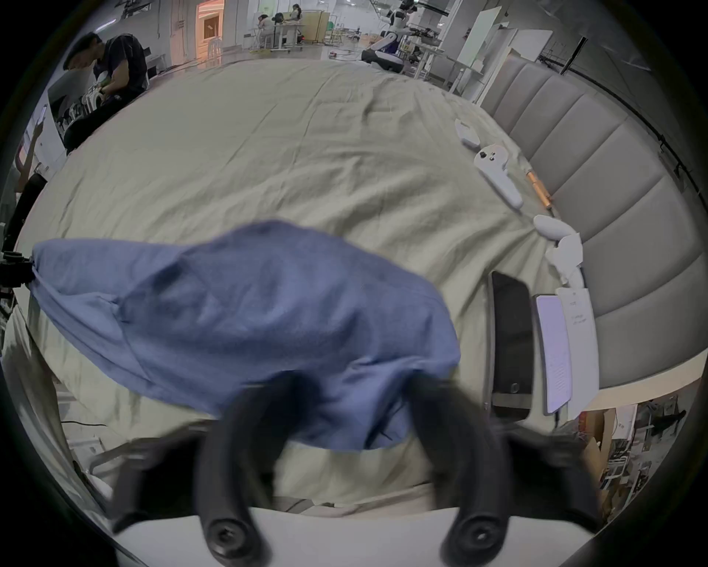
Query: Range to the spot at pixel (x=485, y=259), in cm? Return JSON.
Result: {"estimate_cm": 22.1}
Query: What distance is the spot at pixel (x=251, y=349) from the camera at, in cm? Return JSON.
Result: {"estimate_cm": 16.7}
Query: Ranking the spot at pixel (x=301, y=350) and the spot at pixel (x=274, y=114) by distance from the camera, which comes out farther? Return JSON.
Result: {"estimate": "spot at pixel (x=274, y=114)"}
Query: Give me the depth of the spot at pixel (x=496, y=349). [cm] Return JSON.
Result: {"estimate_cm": 17.3}
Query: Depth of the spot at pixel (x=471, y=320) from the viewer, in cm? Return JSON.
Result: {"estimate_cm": 18.6}
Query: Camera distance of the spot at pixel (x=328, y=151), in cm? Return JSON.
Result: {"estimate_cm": 23.9}
